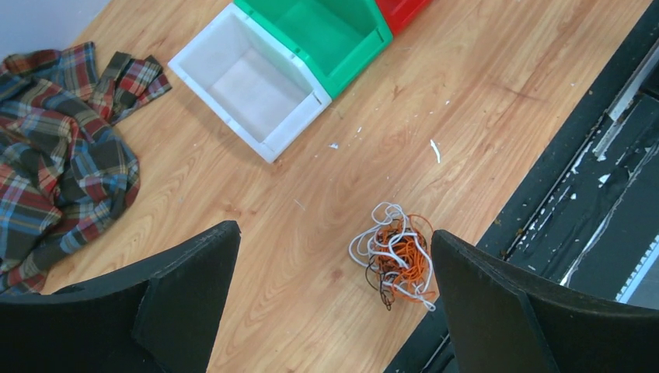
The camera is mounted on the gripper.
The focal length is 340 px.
The horizontal offset in the image from the tool tip to the white plastic bin near 248,77 is 14 centimetres to the left.
In the pointing direction, the distance still to close between the jaws and the white plastic bin near 248,77 is 37 centimetres.
The red bin near 403,15 lies at roughly 45 centimetres from the camera.
The sideways correction needed to align the end effector with the red bin near 403,15 is 9 centimetres to the right.
